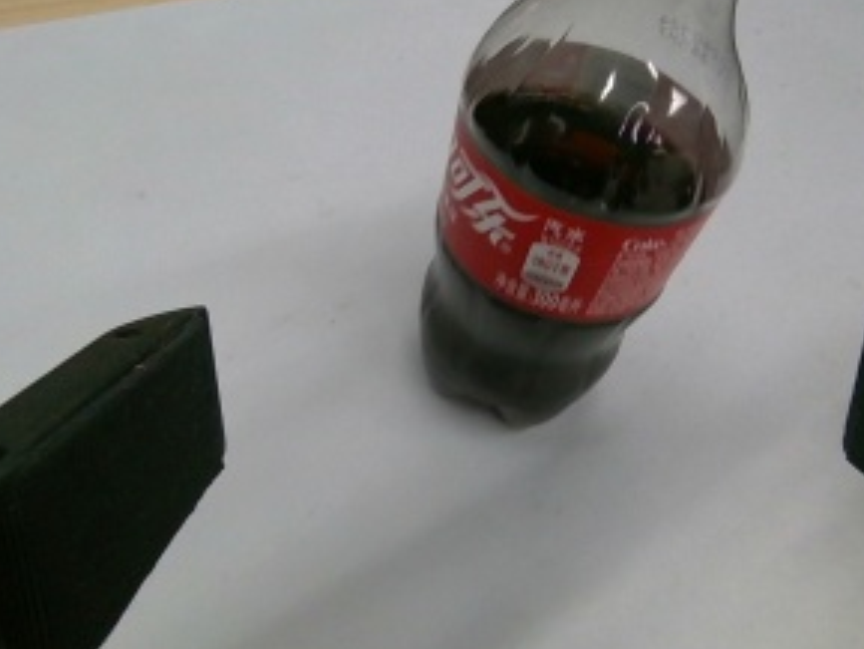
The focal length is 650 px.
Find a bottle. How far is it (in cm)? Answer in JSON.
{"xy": [599, 139], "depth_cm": 11.9}
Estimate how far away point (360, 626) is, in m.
0.166
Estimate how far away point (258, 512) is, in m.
0.177
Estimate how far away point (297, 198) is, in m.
0.241
